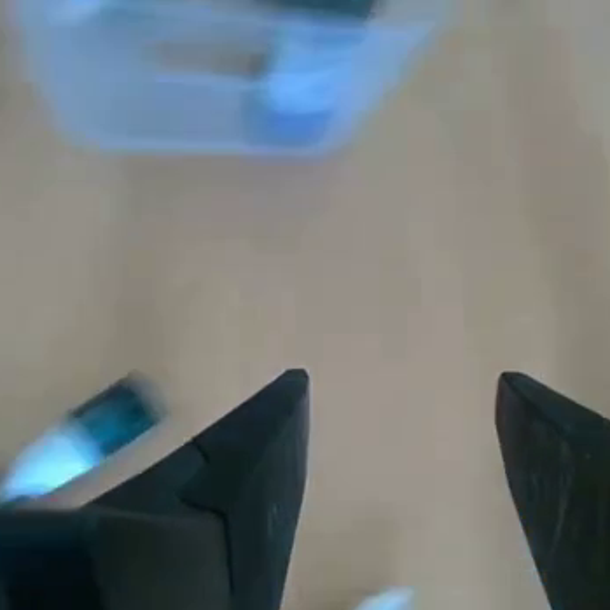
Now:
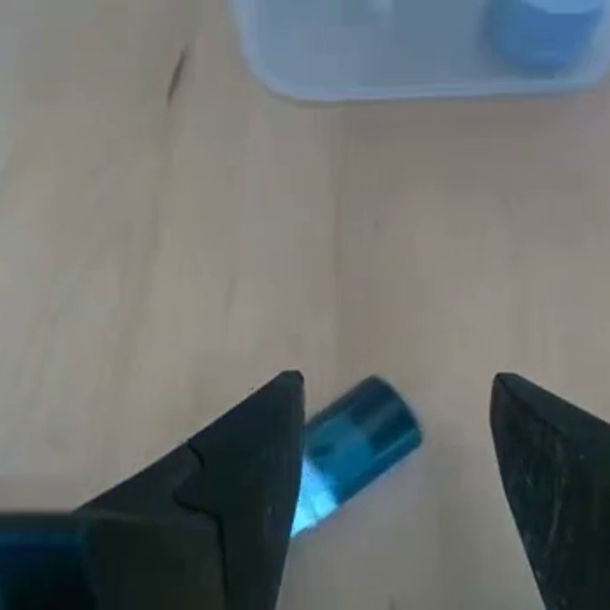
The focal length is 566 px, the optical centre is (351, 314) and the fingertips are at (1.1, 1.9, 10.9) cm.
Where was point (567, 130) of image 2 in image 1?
[301, 191]
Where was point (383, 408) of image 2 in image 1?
[128, 402]
